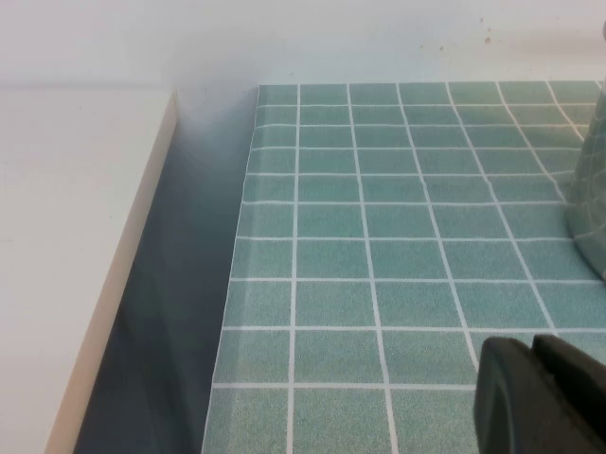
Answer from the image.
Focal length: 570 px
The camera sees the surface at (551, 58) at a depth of 62.1 centimetres.
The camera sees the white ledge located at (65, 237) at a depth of 43.2 centimetres.
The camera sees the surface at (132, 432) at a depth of 101.8 centimetres.
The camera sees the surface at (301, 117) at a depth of 57.6 centimetres.
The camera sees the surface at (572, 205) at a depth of 41.6 centimetres.
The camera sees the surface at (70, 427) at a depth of 32.4 centimetres.
